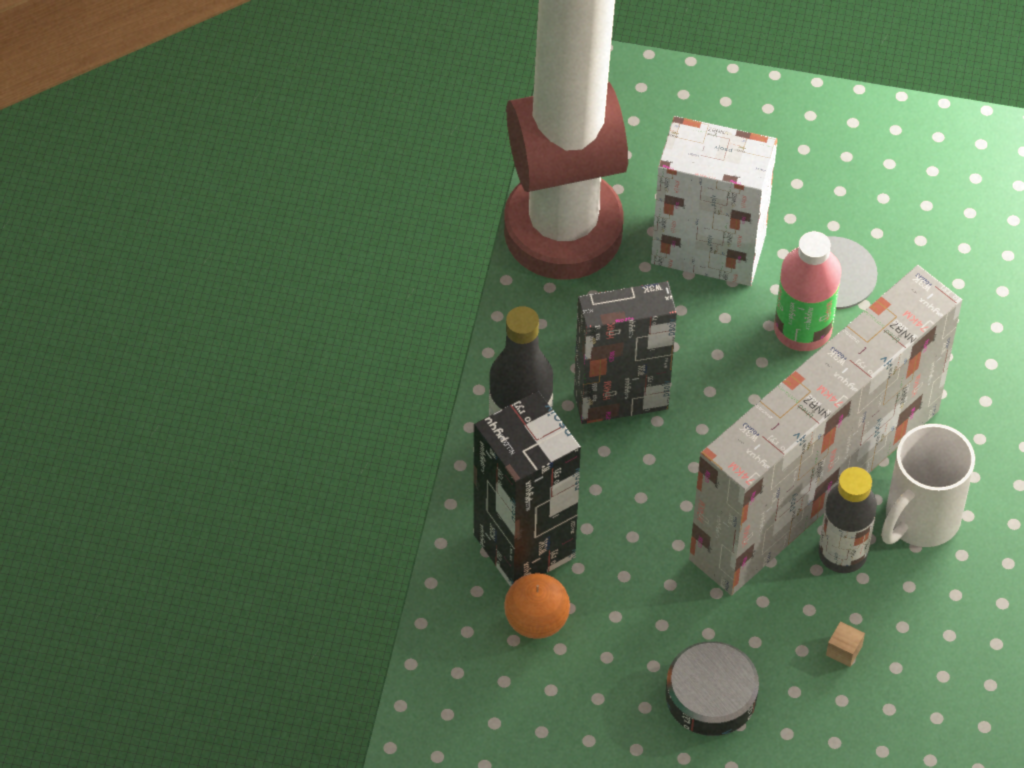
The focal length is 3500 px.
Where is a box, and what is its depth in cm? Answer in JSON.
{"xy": [822, 428], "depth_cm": 320.4}
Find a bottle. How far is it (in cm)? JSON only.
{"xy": [807, 294], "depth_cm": 338.5}
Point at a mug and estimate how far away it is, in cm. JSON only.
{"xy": [928, 486], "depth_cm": 326.1}
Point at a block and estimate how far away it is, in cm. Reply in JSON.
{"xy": [845, 644], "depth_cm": 326.1}
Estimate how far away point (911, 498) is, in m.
3.274
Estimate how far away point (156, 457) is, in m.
4.238
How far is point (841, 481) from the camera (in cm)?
323.3
